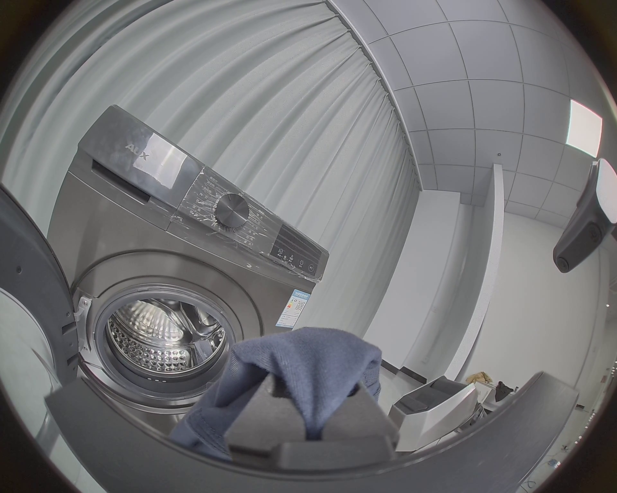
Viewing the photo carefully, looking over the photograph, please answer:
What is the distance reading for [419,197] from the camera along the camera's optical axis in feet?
8.59

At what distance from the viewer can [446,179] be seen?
2154 mm

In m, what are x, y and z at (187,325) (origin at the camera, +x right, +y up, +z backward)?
(-0.461, -0.308, -0.514)

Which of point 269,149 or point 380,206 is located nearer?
point 269,149

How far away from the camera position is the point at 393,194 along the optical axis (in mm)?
1824

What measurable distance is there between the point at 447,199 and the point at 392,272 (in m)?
1.65

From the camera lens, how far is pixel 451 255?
206.5 cm

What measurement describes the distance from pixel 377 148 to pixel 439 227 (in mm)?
1742

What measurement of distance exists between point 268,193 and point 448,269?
2668 mm

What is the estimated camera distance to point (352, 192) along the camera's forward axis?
1275 millimetres

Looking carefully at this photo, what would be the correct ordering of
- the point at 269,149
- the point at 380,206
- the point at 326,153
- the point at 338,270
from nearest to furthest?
the point at 269,149, the point at 326,153, the point at 338,270, the point at 380,206

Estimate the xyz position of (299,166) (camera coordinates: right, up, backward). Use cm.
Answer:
(-5.1, 47.2, -93.3)

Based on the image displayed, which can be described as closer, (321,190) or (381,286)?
(321,190)

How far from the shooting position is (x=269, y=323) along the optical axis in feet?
1.27

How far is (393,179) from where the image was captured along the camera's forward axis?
1768 millimetres

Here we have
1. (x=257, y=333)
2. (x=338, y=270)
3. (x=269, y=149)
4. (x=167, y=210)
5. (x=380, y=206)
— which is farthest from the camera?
(x=380, y=206)

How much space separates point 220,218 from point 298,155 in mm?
824

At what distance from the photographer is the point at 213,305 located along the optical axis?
293 mm

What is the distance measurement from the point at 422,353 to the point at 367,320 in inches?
40.26

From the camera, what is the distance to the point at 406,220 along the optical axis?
7.570 ft

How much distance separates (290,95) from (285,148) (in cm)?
36.0

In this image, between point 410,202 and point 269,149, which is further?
point 410,202

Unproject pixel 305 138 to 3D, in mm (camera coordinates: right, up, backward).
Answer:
(-17, 657, -916)
